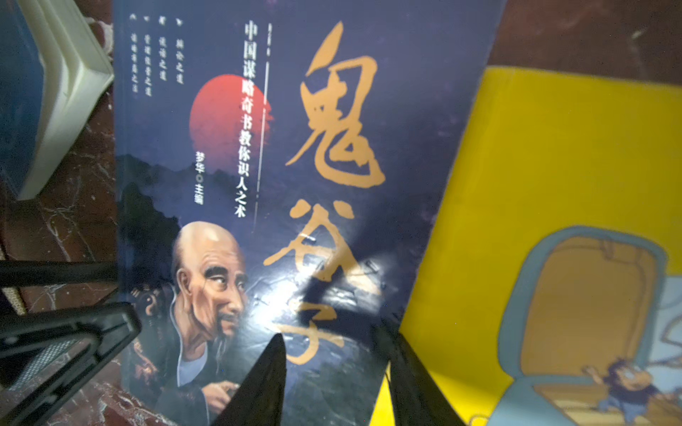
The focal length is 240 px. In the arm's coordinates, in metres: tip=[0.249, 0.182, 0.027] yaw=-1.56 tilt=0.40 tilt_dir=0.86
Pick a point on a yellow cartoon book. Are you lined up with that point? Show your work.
Yellow cartoon book: at (534, 183)
Where the gripper would land: (339, 338)
Error right in the picture ~ 0.059 m
Error up in the picture ~ 0.062 m
Picture right, in the arm's axes = (cos(yaw), sin(yaw)) = (cos(-1.56), sin(-1.56)) = (0.011, -1.000)
Picture up, in the arm's axes = (-sin(yaw), cos(yaw)) = (1.000, 0.011)
Move = error right * picture right + error up * picture up = 0.059 * (0.011, -1.000) + 0.062 * (1.000, 0.011) = (0.063, -0.058) m
Goal = tip + move = (0.249, 0.182) + (0.063, -0.058) = (0.312, 0.124) m
Distance to move = sqrt(0.063**2 + (-0.058)**2) = 0.086 m
Lined up (within 0.02 m)? 0.086 >= 0.02, so no
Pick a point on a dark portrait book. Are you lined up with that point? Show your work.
Dark portrait book: at (258, 147)
Where the gripper would land: (339, 338)
Error right in the picture ~ -0.031 m
Error up in the picture ~ 0.072 m
Picture right, in the arm's axes = (cos(yaw), sin(yaw)) = (cos(-1.56), sin(-1.56)) = (0.011, -1.000)
Picture up, in the arm's axes = (-sin(yaw), cos(yaw)) = (1.000, 0.011)
Move = error right * picture right + error up * picture up = -0.031 * (0.011, -1.000) + 0.072 * (1.000, 0.011) = (0.072, 0.032) m
Goal = tip + move = (0.249, 0.182) + (0.072, 0.032) = (0.321, 0.214) m
Distance to move = sqrt(0.072**2 + 0.032**2) = 0.079 m
Lined up (within 0.02 m)? 0.079 >= 0.02, so no
